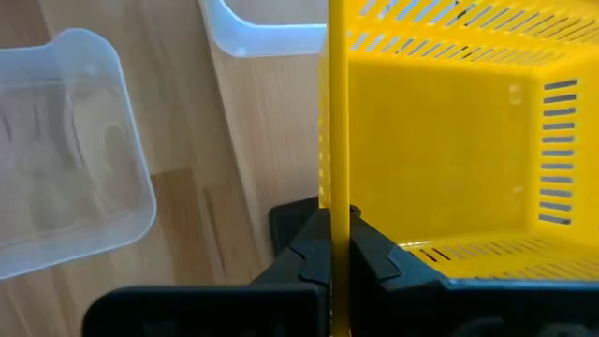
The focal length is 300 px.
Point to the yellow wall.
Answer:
[440, 122]

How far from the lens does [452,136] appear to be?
202 millimetres

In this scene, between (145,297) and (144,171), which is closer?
(145,297)

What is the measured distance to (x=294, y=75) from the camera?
0.946 ft

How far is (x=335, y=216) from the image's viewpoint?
0.085 metres

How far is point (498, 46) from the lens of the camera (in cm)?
18.4

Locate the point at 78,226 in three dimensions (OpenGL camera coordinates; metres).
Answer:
(-0.191, -0.047, -0.252)

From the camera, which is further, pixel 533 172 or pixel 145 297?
pixel 533 172

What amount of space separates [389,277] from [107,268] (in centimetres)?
28.4

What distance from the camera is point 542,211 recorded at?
217 mm

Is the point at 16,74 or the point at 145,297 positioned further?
the point at 16,74

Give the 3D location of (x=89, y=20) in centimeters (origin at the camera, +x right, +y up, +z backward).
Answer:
(-18.1, 12.6, -25.1)

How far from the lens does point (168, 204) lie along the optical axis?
281 mm

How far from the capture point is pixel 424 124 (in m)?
0.197

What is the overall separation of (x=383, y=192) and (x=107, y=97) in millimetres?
242

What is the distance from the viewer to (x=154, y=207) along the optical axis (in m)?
0.277

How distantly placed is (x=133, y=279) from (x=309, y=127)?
8.42 inches

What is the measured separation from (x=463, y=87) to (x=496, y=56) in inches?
1.04
